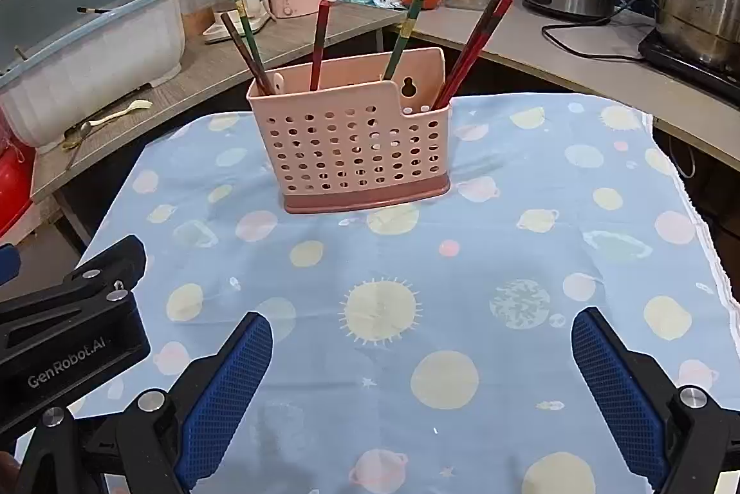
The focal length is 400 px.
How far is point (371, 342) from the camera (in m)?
0.315
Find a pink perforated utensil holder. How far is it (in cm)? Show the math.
Pixel: (343, 146)
Opposite edges: (265, 144), (448, 121)
Size in pixels = sqrt((448 - 265)^2 + (144 - 121)^2) = 184 px
Physical size ≈ 18.1 cm
Distance = focal length * physical size / size in pixels = 400 * 18.1 / 184 = 39.3 cm
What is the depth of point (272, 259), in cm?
38.1
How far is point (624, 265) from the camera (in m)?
0.347
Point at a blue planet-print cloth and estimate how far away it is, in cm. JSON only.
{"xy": [422, 454], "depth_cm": 24.5}
